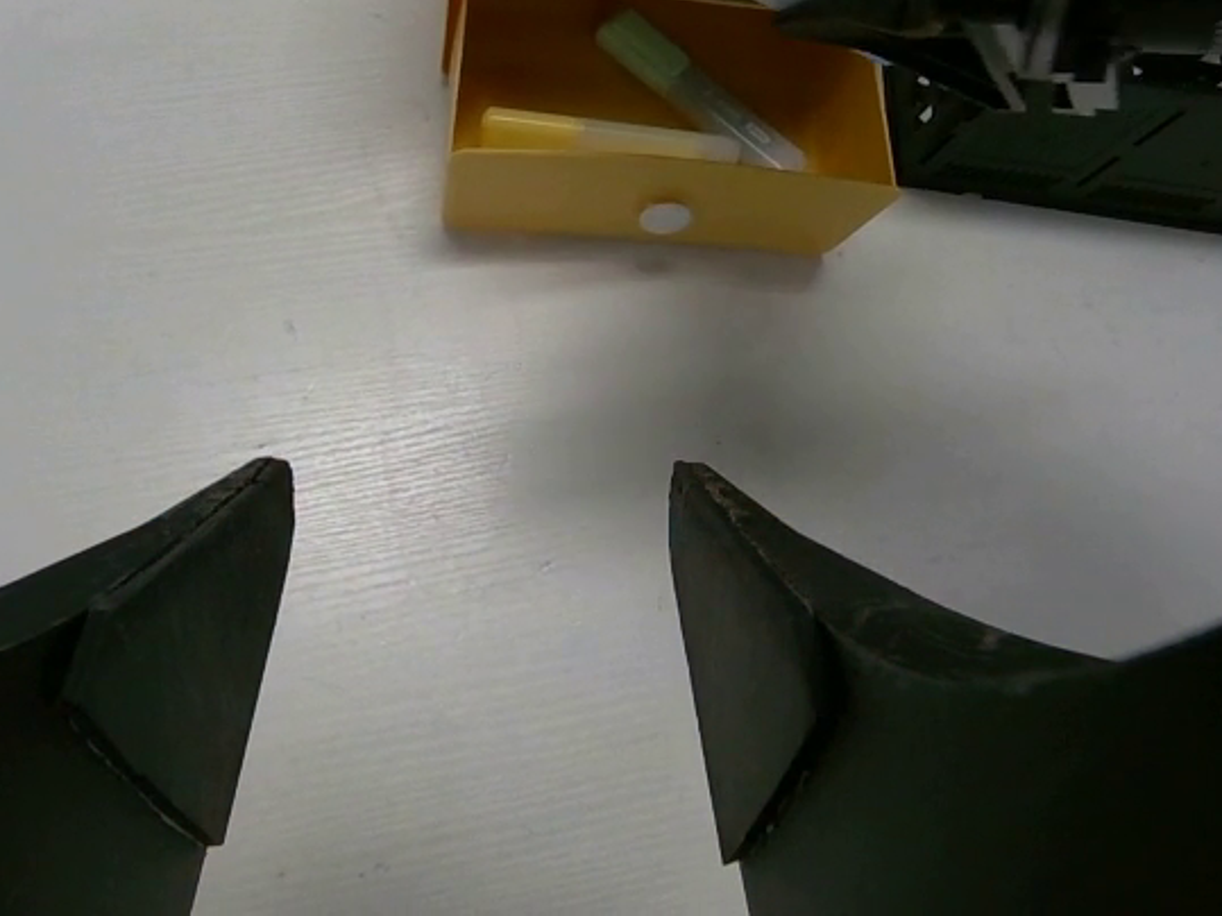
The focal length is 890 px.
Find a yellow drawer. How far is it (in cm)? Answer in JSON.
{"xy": [522, 32], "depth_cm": 42.6}
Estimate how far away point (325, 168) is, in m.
0.401
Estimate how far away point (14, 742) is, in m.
0.068
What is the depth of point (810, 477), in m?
0.385
